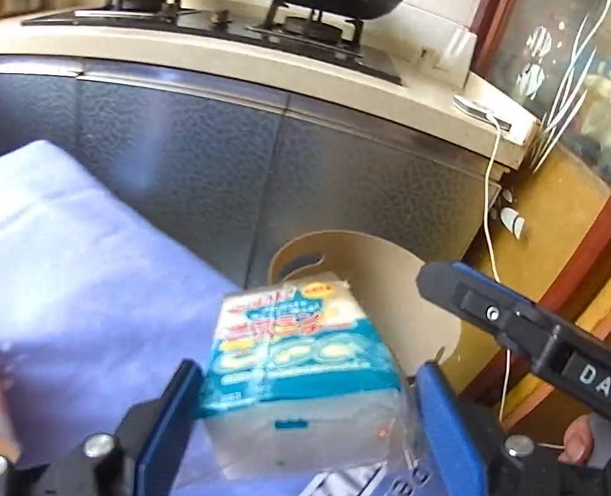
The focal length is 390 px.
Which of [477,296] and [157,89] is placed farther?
[157,89]

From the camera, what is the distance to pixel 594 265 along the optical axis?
1.133 ft

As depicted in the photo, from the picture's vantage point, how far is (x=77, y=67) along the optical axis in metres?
0.537

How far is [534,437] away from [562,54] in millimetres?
610

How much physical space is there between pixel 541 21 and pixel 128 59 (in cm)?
73.6

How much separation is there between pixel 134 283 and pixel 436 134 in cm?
45.4

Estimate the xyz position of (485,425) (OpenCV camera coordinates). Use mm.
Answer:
(44, 43, 81)

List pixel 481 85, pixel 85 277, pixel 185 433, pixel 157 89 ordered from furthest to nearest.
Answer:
pixel 481 85
pixel 157 89
pixel 85 277
pixel 185 433

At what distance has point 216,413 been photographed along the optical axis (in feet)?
0.328

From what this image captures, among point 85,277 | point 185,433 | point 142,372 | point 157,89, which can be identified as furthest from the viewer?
point 157,89

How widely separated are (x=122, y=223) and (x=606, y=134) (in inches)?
23.11

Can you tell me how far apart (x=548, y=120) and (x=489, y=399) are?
17.37 inches

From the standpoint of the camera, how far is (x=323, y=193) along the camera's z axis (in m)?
0.631

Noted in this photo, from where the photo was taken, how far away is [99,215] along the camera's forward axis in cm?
31.2

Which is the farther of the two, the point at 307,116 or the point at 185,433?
the point at 307,116

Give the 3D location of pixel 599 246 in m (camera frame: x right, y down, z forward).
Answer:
(0.320, -0.008, 0.337)

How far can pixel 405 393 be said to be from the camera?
103mm

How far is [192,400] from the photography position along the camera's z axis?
10.1 cm

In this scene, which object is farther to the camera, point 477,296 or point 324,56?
point 324,56

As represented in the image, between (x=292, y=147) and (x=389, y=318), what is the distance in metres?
0.295

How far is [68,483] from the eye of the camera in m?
0.057

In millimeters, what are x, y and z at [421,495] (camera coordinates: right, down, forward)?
(78, 165, 216)

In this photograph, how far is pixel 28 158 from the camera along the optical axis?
351 millimetres
